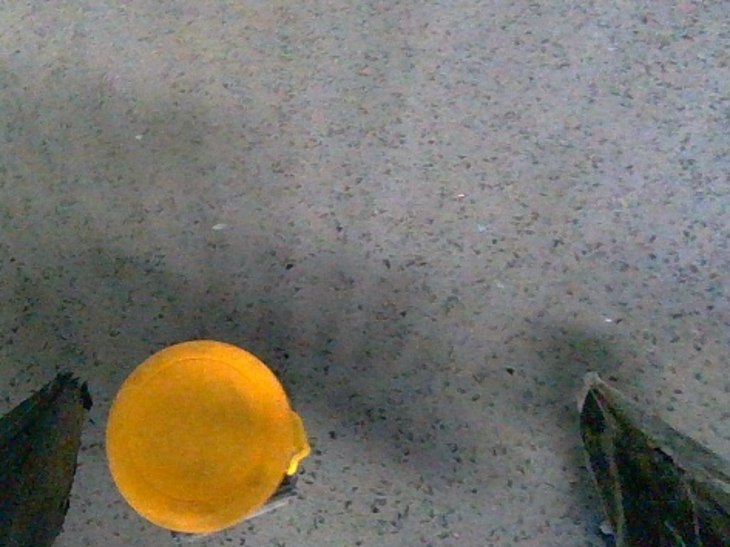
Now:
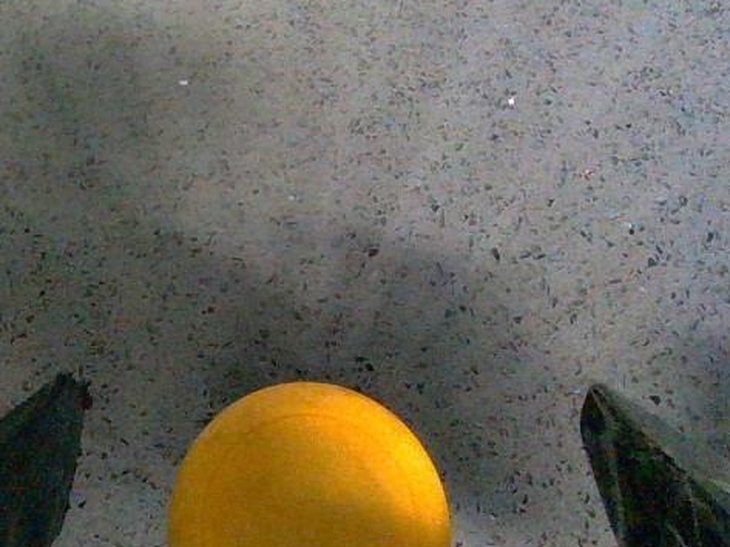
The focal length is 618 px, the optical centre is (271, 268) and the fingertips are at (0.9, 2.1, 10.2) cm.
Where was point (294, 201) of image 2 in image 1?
[226, 228]
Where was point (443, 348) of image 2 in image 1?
[345, 338]
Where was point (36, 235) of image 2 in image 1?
[19, 263]
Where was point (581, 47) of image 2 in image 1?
[457, 97]
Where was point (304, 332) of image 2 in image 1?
[235, 331]
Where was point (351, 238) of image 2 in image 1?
[272, 256]
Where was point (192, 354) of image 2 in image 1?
[145, 351]
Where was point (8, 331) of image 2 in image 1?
out of view
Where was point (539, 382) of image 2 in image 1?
[419, 361]
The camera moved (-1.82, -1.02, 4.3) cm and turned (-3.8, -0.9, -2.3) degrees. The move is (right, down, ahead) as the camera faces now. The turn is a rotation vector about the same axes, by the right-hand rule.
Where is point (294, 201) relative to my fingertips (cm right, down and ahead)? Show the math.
In image 1: (226, 228)
Lens distortion: small
Without the rotation = (226, 228) rotated by (3.8, 0.9, 2.3) degrees = (238, 185)
Disparity in x = 238 − 294 = -56 px
Pixels from centre = 238 − 271 = -33 px
Depth = (focal length × move right − pixels from centre × move ahead) ÷ disparity = (618 × (-1.82) − (-33) × 4.3) ÷ (-56) = (-1124.76 − (-141.9)) ÷ (-56) = -982.86 ÷ (-56) = 17.6 cm
Right of the camera = (x − centre x) × depth ÷ focal length = (294 − 271) × 17.6 ÷ 618 = 0.7 cm
Down from the camera = (y − centre y) × depth ÷ focal length = (201 − 268) × 17.6 ÷ 618 = -1.9 cm
From the fingertips = (right, down, depth) − fingertips = (0.7, -1.9, 17.6) − (0.9, 2.1, 10.2) = (-0.2, -4.0, 7.4) cm
Between the fingers? no
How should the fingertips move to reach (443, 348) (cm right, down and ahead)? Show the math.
In image 1: (345, 338)
Lens distortion: small
Without the rotation = (345, 338) rotated by (3.8, 0.9, 2.3) degrees = (352, 300)
Disparity in x = 352 − 443 = -91 px
Pixels from centre = 352 − 271 = 81 px
Depth = (focal length × move right − pixels from centre × move ahead) ÷ disparity = (618 × (-1.82) − 81 × 4.3) ÷ (-91) = (-1124.76 − 348.3) ÷ (-91) = -1473.06 ÷ (-91) = 16.2 cm
Right of the camera = (x − centre x) × depth ÷ focal length = (443 − 271) × 16.2 ÷ 618 = 4.5 cm
Down from the camera = (y − centre y) × depth ÷ focal length = (348 − 268) × 16.2 ÷ 618 = 2.1 cm
From the fingertips = (right, down, depth) − fingertips = (4.5, 2.1, 16.2) − (0.9, 2.1, 10.2) = (3.6, 0.0, 6.0) cm
Between the fingers? no
